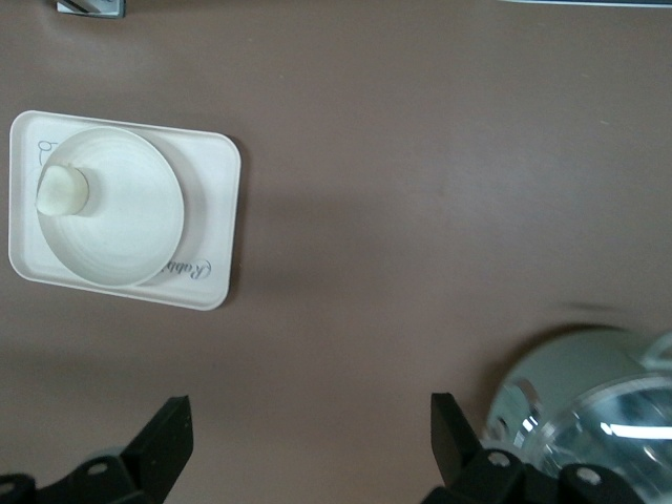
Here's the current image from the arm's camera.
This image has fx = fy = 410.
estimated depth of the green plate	green plate not visible
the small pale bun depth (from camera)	0.487 m
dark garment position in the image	not in frame
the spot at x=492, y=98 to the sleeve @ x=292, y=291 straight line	not in the image
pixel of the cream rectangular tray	x=214, y=221
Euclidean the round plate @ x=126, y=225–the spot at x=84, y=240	0.066 m
